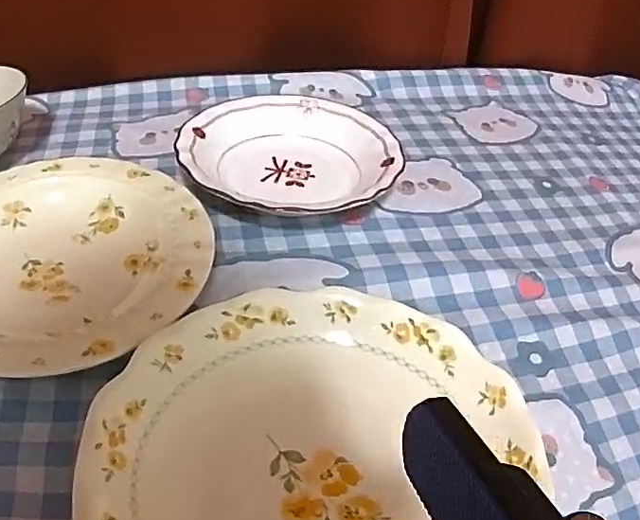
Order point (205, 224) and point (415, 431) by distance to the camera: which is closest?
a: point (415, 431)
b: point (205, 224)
a
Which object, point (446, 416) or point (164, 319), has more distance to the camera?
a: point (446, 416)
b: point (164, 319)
b
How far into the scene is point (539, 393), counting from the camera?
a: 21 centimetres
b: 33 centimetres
b
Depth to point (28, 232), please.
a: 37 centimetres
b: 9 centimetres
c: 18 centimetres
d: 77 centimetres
a
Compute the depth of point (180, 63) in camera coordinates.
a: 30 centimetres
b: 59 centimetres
b
